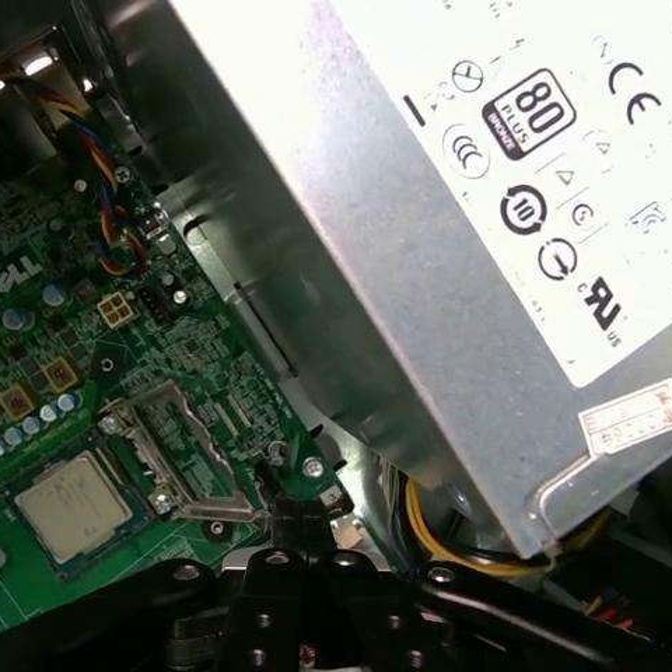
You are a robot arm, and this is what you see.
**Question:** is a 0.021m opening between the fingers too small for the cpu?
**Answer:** Yes.

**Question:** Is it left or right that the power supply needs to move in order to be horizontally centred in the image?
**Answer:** Left.

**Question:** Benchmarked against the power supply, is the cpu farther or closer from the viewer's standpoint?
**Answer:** Farther.

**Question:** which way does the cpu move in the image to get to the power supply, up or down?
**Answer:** Up.

